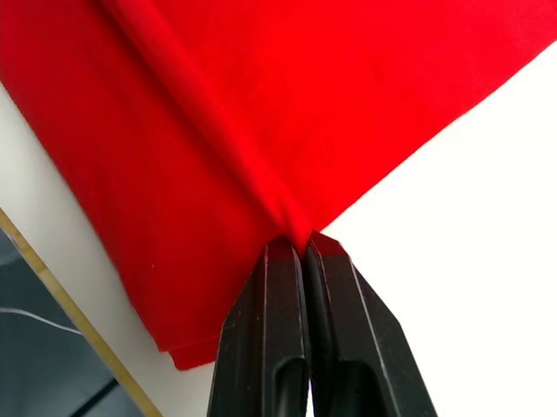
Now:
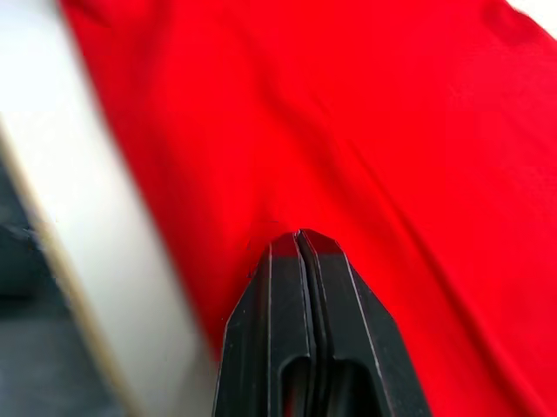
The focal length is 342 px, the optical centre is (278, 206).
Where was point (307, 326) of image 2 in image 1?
on the gripper
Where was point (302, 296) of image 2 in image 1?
on the gripper
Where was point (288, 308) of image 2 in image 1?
on the gripper
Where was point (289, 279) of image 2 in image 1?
on the gripper
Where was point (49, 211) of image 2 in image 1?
out of view
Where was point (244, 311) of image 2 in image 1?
on the gripper
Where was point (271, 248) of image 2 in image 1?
on the gripper
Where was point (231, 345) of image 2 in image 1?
on the gripper
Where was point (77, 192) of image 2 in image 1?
out of view
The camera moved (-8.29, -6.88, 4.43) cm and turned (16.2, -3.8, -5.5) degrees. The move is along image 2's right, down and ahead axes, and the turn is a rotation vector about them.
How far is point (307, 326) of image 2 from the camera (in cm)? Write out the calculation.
Match in image 1: it moves with the camera, so can't triangulate
Depth ~ 6.1 cm
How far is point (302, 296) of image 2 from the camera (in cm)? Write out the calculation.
Match in image 1: it moves with the camera, so can't triangulate
Depth ~ 6.5 cm
